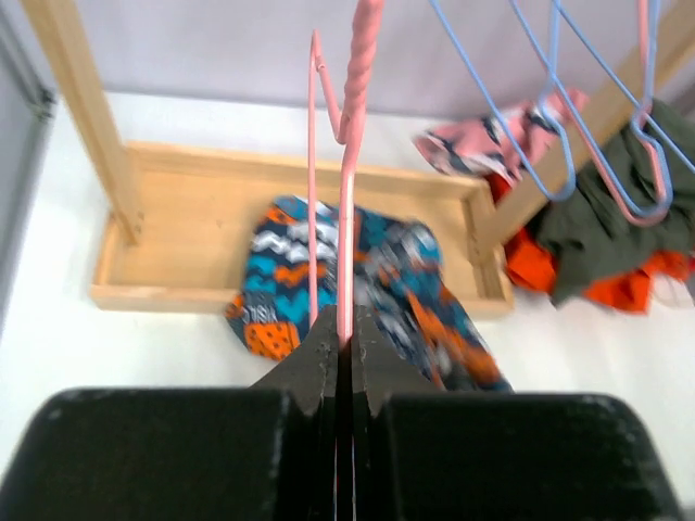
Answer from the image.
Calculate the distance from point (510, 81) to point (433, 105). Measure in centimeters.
14.3 cm
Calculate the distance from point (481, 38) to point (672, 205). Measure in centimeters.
38.5 cm
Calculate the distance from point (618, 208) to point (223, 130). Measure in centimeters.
62.6 cm
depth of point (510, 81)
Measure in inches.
30.1 in
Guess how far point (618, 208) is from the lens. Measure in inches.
23.2 in
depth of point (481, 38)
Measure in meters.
0.674 m
